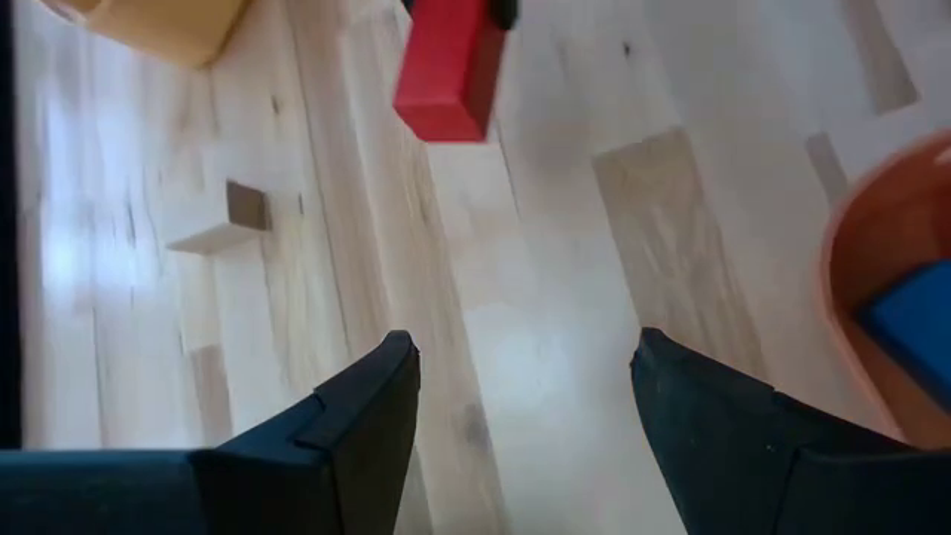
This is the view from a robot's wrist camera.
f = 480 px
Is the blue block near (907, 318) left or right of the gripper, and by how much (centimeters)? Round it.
right 14 centimeters
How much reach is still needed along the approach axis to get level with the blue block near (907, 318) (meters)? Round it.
0.05 meters
